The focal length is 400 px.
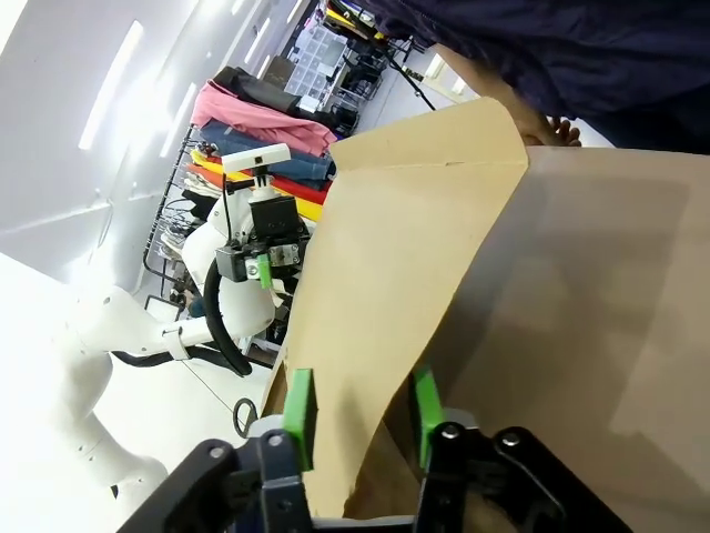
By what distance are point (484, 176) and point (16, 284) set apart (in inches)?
88.91

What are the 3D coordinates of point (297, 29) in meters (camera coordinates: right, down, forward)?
(-0.917, -3.871, 5.506)

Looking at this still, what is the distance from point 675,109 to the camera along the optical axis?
0.19 m

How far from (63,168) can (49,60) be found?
37.86 inches

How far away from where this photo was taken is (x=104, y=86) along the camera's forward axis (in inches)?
99.19

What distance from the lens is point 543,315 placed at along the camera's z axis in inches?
7.79

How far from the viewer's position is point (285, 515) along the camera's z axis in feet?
0.25

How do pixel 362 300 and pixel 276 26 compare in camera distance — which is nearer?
pixel 362 300

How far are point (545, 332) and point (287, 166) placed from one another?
1.63 m

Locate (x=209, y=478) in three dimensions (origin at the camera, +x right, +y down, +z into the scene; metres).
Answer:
(-0.038, 0.052, 0.090)

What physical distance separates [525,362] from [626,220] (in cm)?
9.0

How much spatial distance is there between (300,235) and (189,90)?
5.19m

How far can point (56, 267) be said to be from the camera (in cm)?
284.8

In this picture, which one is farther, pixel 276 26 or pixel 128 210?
pixel 276 26

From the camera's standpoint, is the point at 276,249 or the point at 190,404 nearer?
the point at 276,249

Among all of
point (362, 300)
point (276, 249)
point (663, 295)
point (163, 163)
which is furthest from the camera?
point (163, 163)

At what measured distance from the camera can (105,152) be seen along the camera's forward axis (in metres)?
3.10

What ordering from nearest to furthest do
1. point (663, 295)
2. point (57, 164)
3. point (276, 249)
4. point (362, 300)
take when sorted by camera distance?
point (663, 295) → point (362, 300) → point (276, 249) → point (57, 164)

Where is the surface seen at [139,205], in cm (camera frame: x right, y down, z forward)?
(-272.5, -86.9, 452.3)

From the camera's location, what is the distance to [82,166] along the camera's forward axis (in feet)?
9.04

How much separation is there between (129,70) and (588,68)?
3.77 metres

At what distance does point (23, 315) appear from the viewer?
1.45 m

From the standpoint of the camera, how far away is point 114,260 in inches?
168.59
